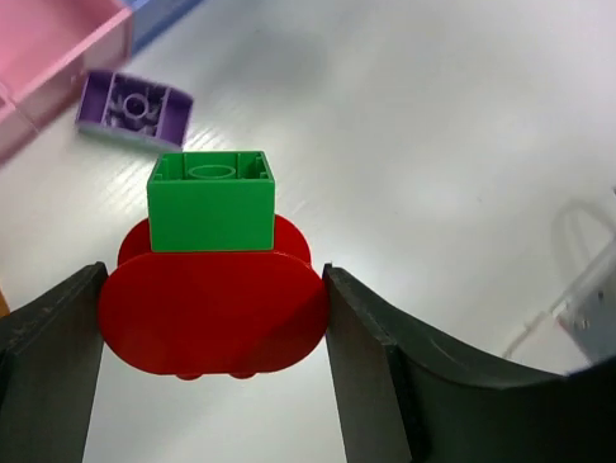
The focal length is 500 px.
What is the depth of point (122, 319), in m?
0.135
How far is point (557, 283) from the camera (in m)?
0.393
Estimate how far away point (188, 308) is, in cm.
13.4
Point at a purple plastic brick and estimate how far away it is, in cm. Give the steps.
Position in the image: (122, 105)
Edge pixels: (81, 97), (187, 121)
Apparent span = sqrt((187 - 81)^2 + (121 - 97)^2) = 109 px
Real span: about 6.2 cm
Depth = focal length * real span / apparent span = 500 * 6.2 / 109 = 28.4 cm
